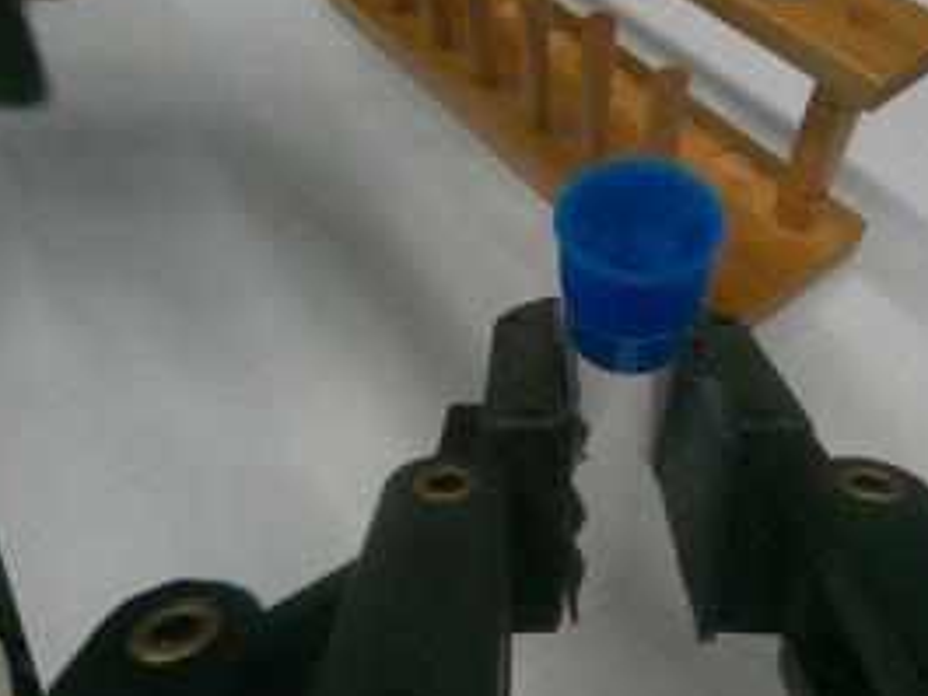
If someone accidentally deleted half the image and the part of the wooden rack near x=866, y=47 survived, which half went, right or left?
left
In normalised coordinates running from -1 at the left edge to +1 at the right edge, is the wooden rack near x=866, y=47's horizontal coordinate negative or positive?
positive
